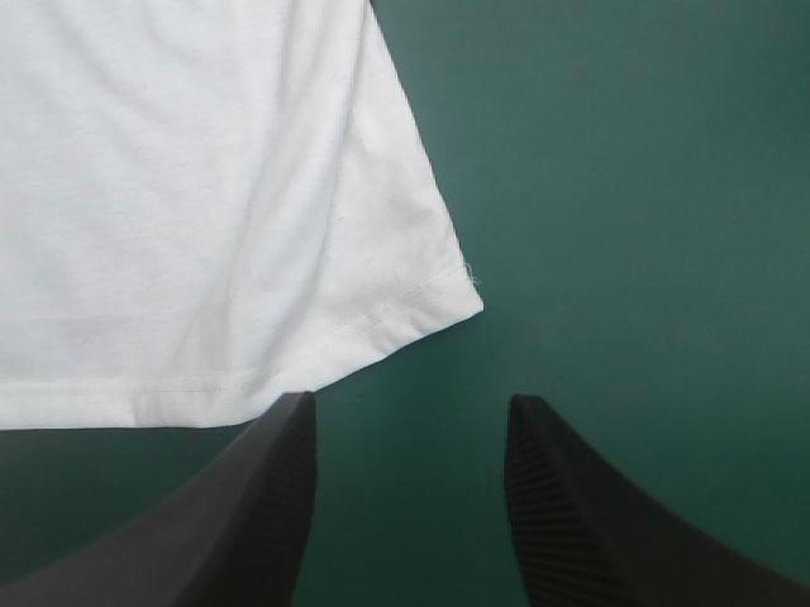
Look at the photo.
Measured from the fingertips, the fabric located at column 225, row 228 is 7 inches away.
